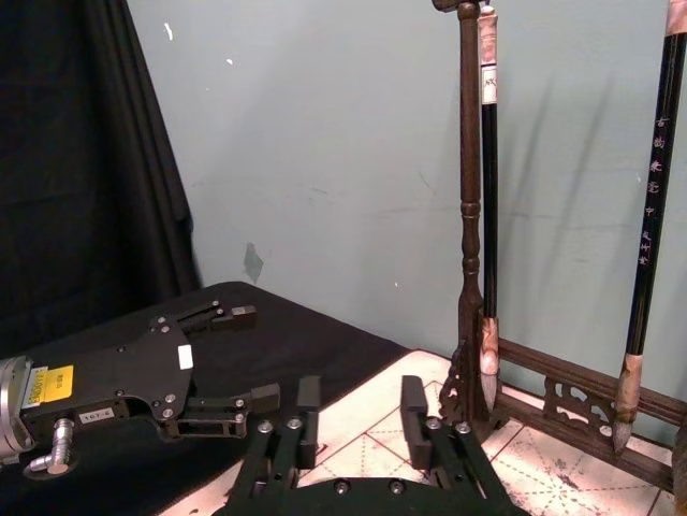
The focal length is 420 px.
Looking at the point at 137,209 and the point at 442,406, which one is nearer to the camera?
the point at 442,406

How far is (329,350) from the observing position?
0.514 m

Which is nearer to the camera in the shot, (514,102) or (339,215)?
(514,102)

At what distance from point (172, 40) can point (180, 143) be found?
178mm

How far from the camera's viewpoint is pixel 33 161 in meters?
0.725

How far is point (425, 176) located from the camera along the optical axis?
0.426 meters

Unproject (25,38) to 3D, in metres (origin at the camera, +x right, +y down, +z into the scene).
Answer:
(-0.525, -0.366, 0.698)

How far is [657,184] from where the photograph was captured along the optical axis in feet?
0.623

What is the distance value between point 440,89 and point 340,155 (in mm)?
152

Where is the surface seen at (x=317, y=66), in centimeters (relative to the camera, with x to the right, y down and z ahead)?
(-2.7, -22.3, 48.9)

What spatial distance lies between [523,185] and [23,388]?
1.256 ft

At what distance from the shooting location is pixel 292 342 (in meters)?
0.546

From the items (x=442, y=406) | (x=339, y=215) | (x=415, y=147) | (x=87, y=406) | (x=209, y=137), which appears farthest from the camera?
(x=209, y=137)

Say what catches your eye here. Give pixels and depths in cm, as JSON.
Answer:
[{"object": "tall dark wooden brush rack", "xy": [469, 215], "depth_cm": 28.0}]

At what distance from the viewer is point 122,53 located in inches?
29.71

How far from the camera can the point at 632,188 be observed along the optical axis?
0.298 metres

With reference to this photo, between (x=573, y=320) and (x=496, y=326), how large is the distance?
0.124 m

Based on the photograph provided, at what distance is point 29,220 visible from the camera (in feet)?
2.401
